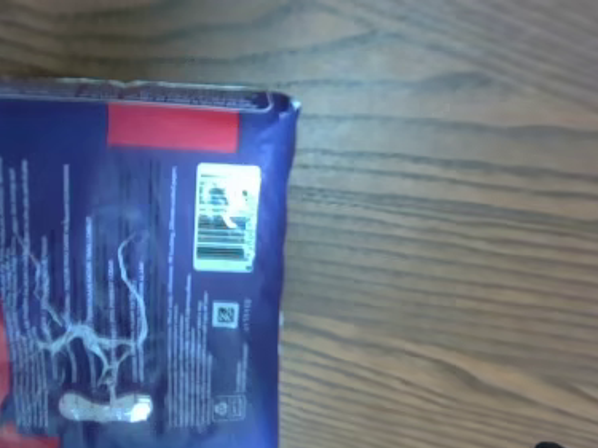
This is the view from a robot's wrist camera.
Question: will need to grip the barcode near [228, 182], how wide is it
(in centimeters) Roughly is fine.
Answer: 2 cm

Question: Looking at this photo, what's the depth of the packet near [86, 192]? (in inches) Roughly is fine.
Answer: 6 in

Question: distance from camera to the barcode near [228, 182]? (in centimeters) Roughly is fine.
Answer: 15 cm

